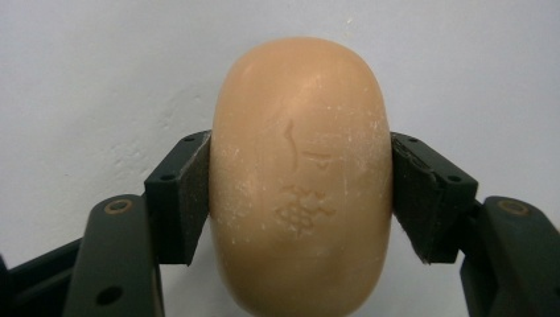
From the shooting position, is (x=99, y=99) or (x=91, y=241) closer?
(x=91, y=241)

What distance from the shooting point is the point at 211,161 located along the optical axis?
0.287ft

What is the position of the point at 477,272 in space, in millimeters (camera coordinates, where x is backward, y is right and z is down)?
(-68, 47, 27)

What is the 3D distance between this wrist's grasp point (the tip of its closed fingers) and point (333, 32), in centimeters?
7.1

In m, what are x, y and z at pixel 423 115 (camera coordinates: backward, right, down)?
(-0.140, 0.070, -0.021)

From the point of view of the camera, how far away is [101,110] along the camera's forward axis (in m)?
0.132

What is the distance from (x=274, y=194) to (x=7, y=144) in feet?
0.436

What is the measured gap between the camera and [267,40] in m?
0.139

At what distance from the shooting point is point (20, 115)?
0.130 metres

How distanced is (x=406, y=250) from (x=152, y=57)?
15.0 cm

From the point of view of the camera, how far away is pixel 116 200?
0.243 feet

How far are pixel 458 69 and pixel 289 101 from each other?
11.4cm

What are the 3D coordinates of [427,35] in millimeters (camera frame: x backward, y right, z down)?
(-145, 75, -63)

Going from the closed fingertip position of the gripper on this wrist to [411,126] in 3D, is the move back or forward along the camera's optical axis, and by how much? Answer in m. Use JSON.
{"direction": "forward", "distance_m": 0.032}

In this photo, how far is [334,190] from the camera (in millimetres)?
76

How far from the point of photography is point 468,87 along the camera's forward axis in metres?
0.143

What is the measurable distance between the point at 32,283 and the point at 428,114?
0.516 ft

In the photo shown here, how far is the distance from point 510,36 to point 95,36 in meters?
0.207

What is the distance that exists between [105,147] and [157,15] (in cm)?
6.8

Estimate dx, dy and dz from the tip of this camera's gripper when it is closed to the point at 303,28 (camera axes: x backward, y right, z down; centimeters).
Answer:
(-3.4, 0.7, -6.0)

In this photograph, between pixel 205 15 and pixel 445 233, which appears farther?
pixel 205 15

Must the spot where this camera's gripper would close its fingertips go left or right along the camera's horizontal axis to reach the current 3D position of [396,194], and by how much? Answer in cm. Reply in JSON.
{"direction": "right", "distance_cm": 3.3}

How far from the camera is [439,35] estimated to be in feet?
0.476

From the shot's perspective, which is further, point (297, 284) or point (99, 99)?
point (99, 99)

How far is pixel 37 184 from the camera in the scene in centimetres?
12.7
